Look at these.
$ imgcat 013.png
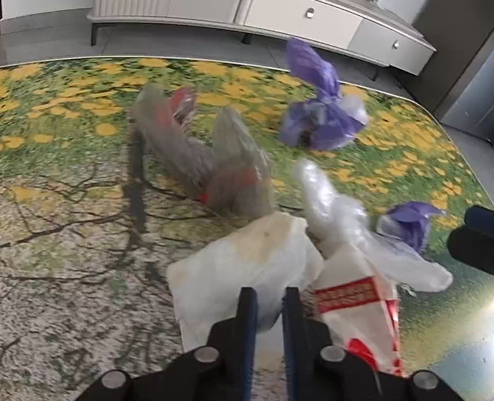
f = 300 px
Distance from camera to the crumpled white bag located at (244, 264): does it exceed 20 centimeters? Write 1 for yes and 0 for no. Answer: 0
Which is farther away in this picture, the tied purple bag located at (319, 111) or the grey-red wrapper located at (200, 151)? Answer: The tied purple bag
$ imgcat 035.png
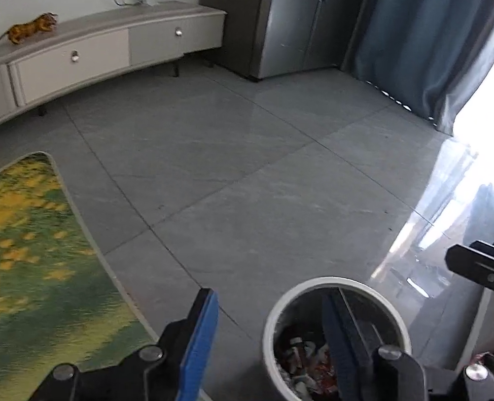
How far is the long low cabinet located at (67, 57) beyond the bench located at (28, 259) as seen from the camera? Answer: 83.4 centimeters
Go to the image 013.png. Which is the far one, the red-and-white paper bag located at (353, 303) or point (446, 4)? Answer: Point (446, 4)
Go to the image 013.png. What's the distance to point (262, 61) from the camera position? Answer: 129.1 centimeters
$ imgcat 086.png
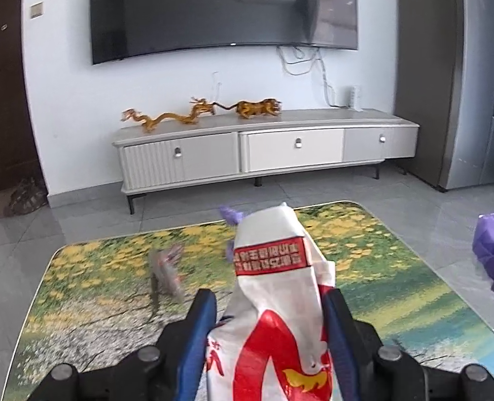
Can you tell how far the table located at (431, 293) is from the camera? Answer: 33.4 centimeters
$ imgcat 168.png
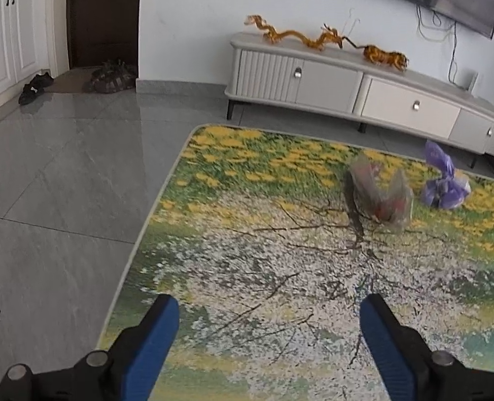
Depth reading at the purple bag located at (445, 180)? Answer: 32.7 centimeters
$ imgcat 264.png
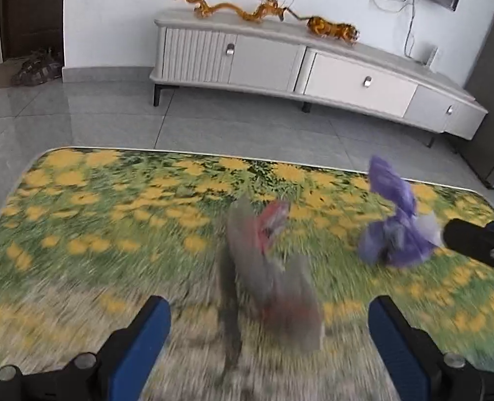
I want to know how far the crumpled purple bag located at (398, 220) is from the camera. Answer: 22.0 centimeters
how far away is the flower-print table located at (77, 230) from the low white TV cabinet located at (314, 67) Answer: 123.1 centimeters
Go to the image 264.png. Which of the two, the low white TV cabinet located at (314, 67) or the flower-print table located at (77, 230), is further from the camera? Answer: The low white TV cabinet
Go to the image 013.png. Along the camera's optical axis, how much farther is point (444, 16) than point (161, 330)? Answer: 116.7 centimeters
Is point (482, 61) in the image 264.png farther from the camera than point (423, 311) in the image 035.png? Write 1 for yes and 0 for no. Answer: 1
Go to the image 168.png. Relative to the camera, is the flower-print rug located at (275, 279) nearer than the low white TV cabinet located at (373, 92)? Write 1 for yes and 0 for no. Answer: 1
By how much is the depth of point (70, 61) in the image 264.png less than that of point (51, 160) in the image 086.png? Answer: 25.8 centimeters
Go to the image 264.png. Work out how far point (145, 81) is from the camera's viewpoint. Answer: 145.4 centimeters
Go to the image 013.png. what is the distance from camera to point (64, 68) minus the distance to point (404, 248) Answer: 7.5 centimeters
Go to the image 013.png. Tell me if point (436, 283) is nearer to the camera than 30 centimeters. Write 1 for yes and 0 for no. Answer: 1
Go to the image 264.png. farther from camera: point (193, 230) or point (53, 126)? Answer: Point (53, 126)
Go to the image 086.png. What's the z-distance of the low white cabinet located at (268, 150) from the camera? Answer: 158.1 centimeters
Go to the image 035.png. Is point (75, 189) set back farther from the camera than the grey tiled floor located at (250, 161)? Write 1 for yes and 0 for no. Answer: 0
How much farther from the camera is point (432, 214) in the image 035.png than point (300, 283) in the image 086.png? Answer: 95.3 centimeters
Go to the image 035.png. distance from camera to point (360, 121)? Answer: 150.8 centimeters
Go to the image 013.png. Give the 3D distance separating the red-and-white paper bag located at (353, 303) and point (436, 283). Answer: 5.4 centimeters
